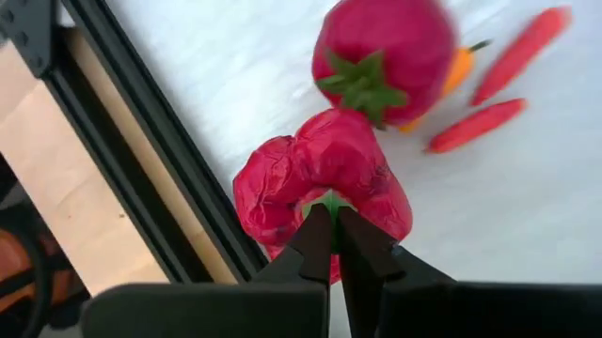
The dented red tomato at column 324, row 174 and point column 121, row 235 differ in depth, and the closer of them is the dented red tomato at column 324, row 174.
Point column 349, row 224 and point column 89, row 256 differ in depth, and the closer of them is point column 349, row 224.
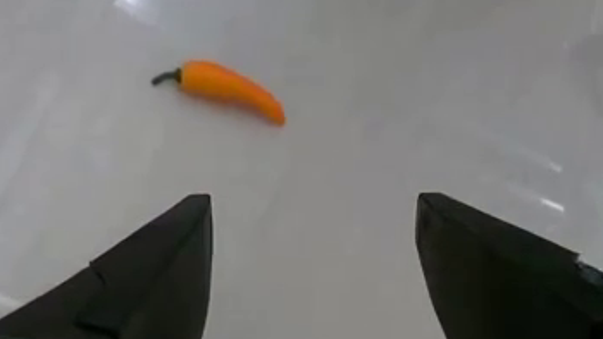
Point column 88, row 19 and point column 161, row 241 differ in depth, and the closer of them is point column 161, row 241.
Point column 204, row 234 and point column 136, row 131 differ in depth, and the closer of them is point column 204, row 234.
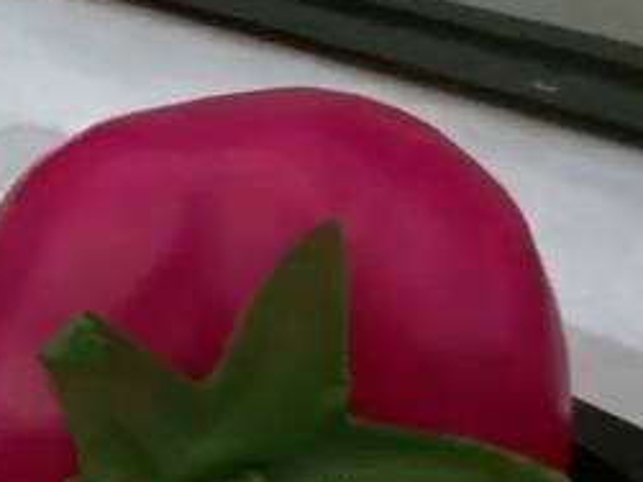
Point column 490, row 88 and the tomato at column 247, row 355 differ in depth, and the closer of them is the tomato at column 247, row 355.
